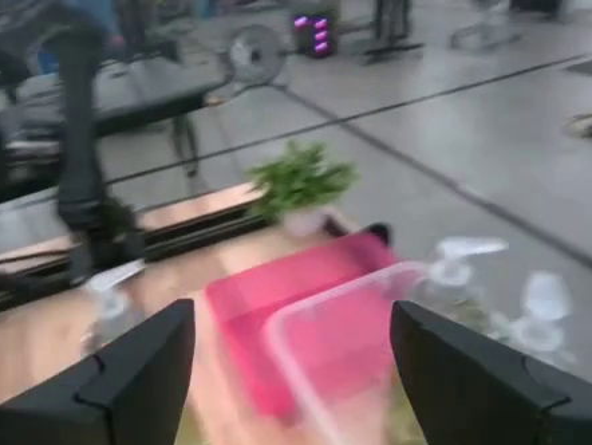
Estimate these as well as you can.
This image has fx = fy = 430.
> How far in the gripper's pointing direction does the bin at <359, 350> lie beyond the fingertips? (in metres)
0.287 m
> What left/right and up/down correction puts the tray at <292, 322> dead ahead of the jaws? (in metres)
Right: 0.028 m / down: 0.151 m
> Give the horizontal offset in the image from the fingertips to the bin at <359, 350>. (in metres)
Right: 0.103 m
> how far do the fingers have to go forward to get to the tray at <292, 322>
(in metres)
0.254 m
> What vertical offset, in the gripper frame, lies between the bin at <359, 350> and the gripper's approach axis? (in metres)
Down: 0.205 m
